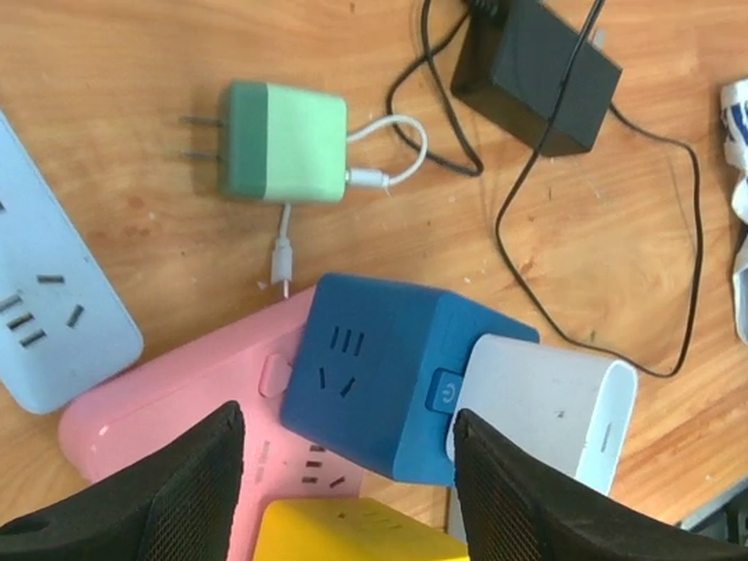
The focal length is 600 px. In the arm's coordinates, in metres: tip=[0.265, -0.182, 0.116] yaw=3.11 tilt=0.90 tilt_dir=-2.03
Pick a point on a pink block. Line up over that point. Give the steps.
Pink block: pixel (136, 413)
Where the gripper would land: (257, 375)
Gap right in the image ≈ -0.042 m
Gap up in the image ≈ -0.009 m
Image right, in the arm's axes = (cos(yaw), sin(yaw)) = (cos(3.11), sin(3.11)) = (-1.000, 0.032)
Image up, in the arm's axes = (-sin(yaw), cos(yaw)) = (-0.032, -1.000)
Move = gap right * image right + gap up * image up = -0.042 * (-1.000, 0.032) + (-0.009) * (-0.032, -1.000) = (0.042, 0.008) m
Goal = tip + move = (0.265, -0.182) + (0.042, 0.008) = (0.307, -0.174) m
Distance to move = sqrt(0.042^2 + 0.008^2) = 0.043 m
Lined up before the move (within 0.02 m)? 0.043 >= 0.02, so no
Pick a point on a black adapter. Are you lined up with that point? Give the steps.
Black adapter: pixel (521, 40)
Where the gripper would land: (257, 375)
Gap right in the image ≈ 0.119 m
Gap up in the image ≈ 0.140 m
Image right, in the arm's axes = (cos(yaw), sin(yaw)) = (cos(3.11), sin(3.11)) = (-1.000, 0.032)
Image up, in the arm's axes = (-sin(yaw), cos(yaw)) = (-0.032, -1.000)
Move = gap right * image right + gap up * image up = 0.119 * (-1.000, 0.032) + 0.140 * (-0.032, -1.000) = (-0.123, -0.136) m
Goal = tip + move = (0.265, -0.182) + (-0.123, -0.136) = (0.142, -0.318) m
Distance to move = sqrt((-0.123)^2 + (-0.136)^2) = 0.183 m
Lined up (within 0.02 m)? 0.183 >= 0.02, so no
